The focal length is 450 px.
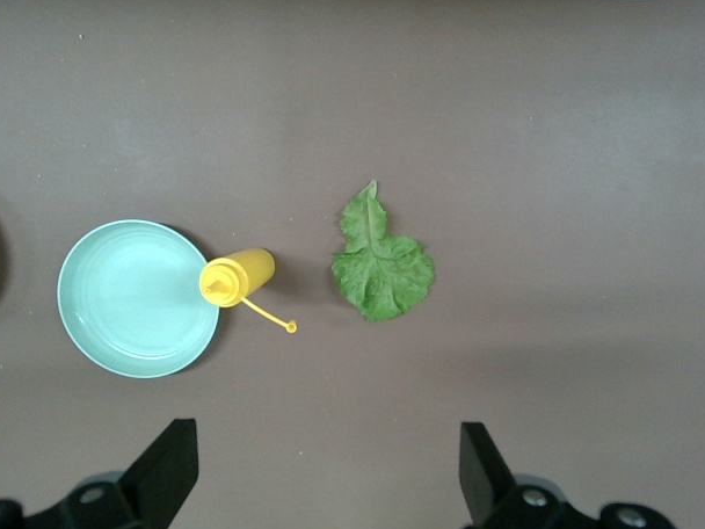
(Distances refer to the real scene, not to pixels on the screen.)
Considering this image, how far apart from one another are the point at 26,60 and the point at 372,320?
0.521 meters

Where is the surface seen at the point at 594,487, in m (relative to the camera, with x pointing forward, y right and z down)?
(0.596, 0.330, 0.305)

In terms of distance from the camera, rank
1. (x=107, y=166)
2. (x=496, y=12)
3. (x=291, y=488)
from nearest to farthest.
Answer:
(x=496, y=12) → (x=107, y=166) → (x=291, y=488)

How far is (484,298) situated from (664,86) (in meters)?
0.334

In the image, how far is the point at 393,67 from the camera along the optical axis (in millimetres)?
532

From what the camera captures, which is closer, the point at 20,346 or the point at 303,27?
the point at 303,27

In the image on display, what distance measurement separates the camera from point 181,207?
0.560 meters

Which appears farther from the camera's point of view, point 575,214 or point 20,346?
point 20,346

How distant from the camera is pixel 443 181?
548mm

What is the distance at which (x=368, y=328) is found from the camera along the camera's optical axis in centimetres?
57.6

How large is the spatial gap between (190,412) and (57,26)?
0.500m

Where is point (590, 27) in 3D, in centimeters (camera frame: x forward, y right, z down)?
(52.2, 28.2, -28.0)

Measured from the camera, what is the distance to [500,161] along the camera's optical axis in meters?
0.544

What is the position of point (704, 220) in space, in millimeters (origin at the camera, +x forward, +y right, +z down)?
(546, 440, -54)

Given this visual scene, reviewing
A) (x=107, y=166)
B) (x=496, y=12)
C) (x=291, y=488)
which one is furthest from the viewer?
(x=291, y=488)

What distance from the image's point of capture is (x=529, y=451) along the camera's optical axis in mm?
591

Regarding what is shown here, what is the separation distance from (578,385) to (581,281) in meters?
0.139

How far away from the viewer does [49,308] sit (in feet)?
1.911

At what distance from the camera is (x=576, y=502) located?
1.967 feet

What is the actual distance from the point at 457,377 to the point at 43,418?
1.820 feet

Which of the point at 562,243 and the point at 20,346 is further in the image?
the point at 20,346

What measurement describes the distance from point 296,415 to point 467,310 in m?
0.265

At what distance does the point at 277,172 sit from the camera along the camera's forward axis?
552 mm
